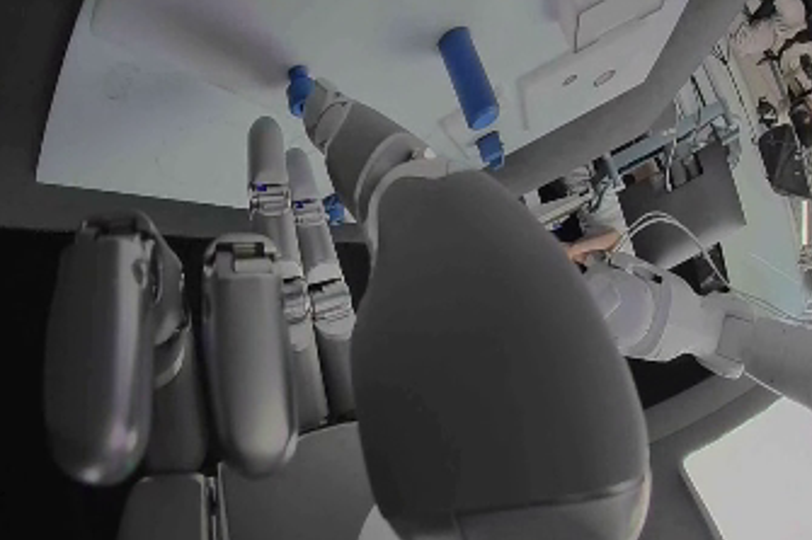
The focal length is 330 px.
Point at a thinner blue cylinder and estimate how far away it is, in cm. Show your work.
Position in the image: (459, 49)
Opposite edges: (451, 29), (486, 124)
Apparent span = √((486 - 451)² + (124 - 29)²) = 101 px
True span ≈ 4.1 cm
Depth = focal length · true span / apparent span = 330 · 4.1 / 101 = 13.4 cm
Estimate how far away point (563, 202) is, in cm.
151.0
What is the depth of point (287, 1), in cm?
10.4
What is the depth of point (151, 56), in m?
0.102
